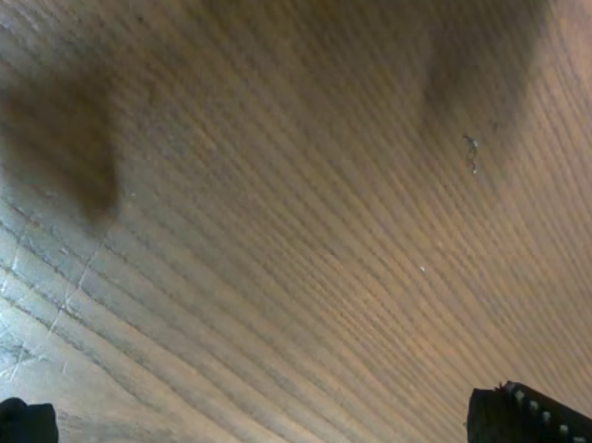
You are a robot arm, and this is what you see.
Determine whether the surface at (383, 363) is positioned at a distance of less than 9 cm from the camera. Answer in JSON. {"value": false}
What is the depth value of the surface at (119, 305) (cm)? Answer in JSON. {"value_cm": 13.5}
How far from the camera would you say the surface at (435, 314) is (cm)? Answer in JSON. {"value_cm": 19.2}
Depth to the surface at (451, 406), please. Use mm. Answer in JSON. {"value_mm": 221}
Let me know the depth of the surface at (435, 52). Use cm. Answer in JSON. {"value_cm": 14.6}
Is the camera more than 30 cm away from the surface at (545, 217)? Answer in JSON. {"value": false}
